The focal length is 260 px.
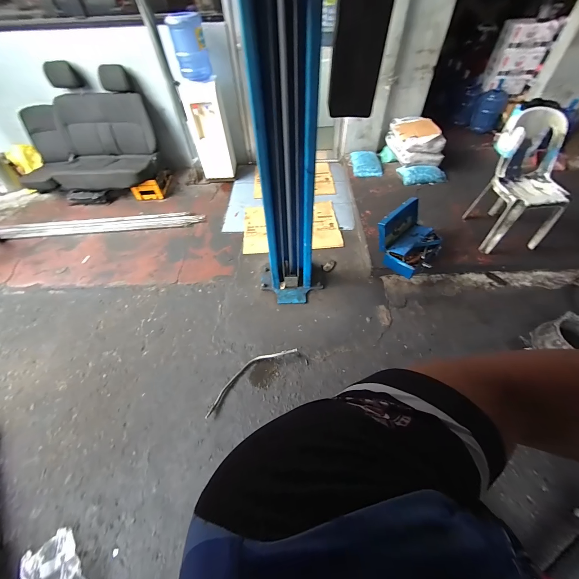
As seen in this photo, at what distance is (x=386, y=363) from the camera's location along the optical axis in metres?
1.553

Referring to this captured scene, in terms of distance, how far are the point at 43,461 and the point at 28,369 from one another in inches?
23.18

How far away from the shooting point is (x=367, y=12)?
2.801 ft

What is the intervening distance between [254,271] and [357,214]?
1.071 metres

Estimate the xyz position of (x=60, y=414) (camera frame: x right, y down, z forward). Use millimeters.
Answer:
(-1203, 659, 1389)

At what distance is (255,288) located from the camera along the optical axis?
6.248 feet

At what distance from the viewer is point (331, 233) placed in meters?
2.234

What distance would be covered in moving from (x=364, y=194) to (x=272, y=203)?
1.362 m

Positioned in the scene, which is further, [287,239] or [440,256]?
[440,256]

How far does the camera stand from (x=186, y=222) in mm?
2368

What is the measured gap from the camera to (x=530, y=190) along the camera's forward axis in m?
1.762

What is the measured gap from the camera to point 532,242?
6.136ft

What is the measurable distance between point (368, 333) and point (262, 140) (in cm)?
122.3

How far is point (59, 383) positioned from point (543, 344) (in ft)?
9.157

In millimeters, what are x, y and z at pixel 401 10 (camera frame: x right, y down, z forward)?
(822, -2051, 1947)

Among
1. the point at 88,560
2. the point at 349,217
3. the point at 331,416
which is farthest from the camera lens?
the point at 349,217

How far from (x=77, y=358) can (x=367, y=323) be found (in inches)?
69.84

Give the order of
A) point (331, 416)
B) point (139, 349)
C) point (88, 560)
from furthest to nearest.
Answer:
point (139, 349) > point (88, 560) > point (331, 416)

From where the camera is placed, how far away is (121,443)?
130.6cm

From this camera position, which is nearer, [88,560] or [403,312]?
[88,560]

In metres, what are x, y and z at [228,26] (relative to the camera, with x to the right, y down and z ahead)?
(-0.477, -2.052, 2.068)

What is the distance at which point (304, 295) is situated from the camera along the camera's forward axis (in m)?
1.862

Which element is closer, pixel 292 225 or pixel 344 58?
pixel 344 58
